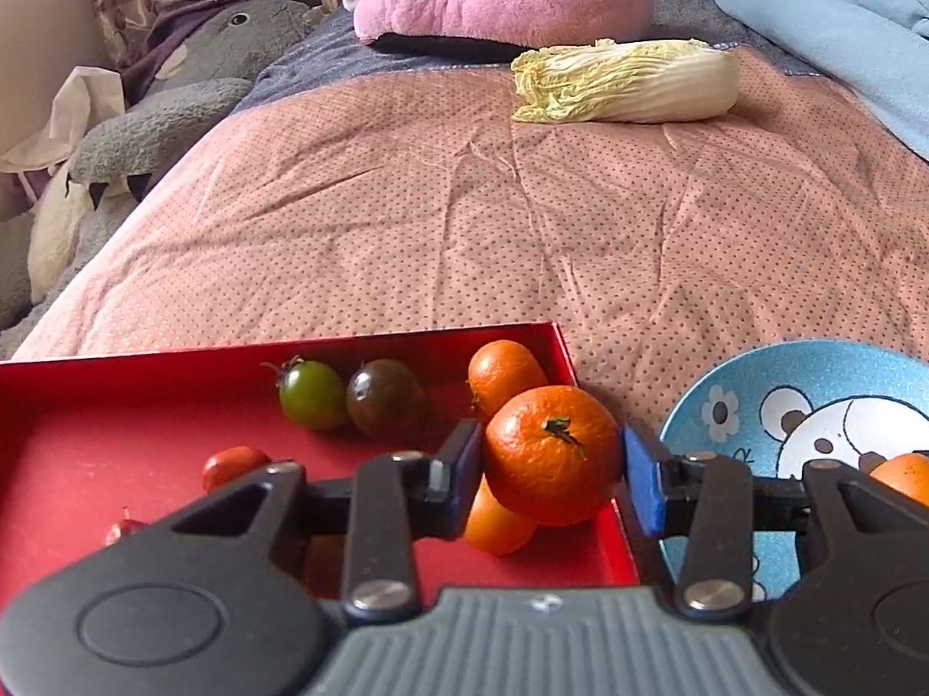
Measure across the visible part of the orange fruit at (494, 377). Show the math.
Physical span ≈ 3.1 cm
Edges: (471, 393), (532, 354)
Span in pixels = √((532 - 471)² + (393 - 354)²) = 72 px
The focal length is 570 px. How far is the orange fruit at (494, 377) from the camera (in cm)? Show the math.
Distance from the camera = focal length · physical span / span in pixels = 570 · 3.1 / 72 = 24.5 cm
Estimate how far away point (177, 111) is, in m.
0.72
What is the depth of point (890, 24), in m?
0.50
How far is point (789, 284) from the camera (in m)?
0.34
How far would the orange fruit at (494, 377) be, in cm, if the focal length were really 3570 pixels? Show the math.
Distance from the camera = focal length · physical span / span in pixels = 3570 · 3.1 / 72 = 153.7 cm
